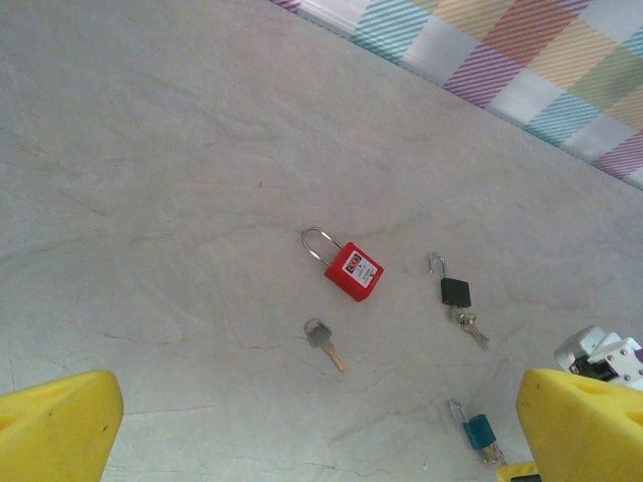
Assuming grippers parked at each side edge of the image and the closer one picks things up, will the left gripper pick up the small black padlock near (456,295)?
No
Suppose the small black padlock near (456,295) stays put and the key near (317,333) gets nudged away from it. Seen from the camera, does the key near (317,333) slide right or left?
Left
